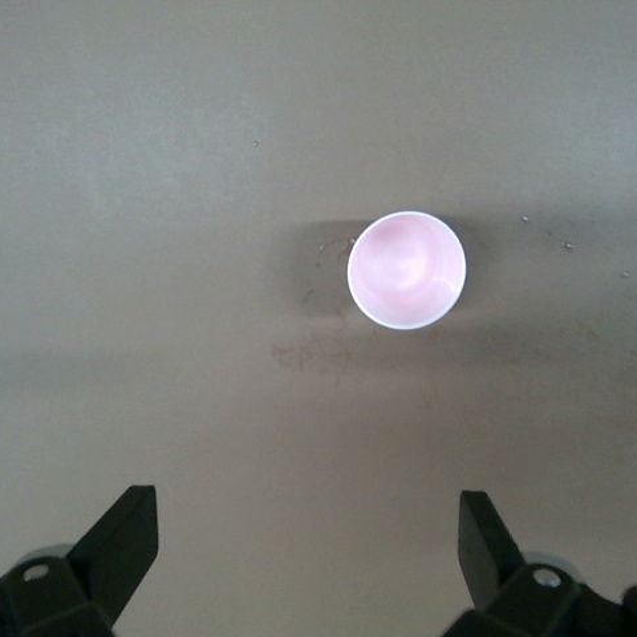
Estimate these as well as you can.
gripper to the cup located at [406, 270]: go left or go right?
(A) left
(B) right
=> (B) right
As seen by the hand camera, should the hand move up or down to line up on the cup located at [406, 270]?
(A) down
(B) up
=> (B) up
The cup located at [406, 270] is how far from the camera?
(A) 385 millimeters
(B) 709 millimeters
(C) 2412 millimeters
(D) 1308 millimeters
=> (A) 385 millimeters
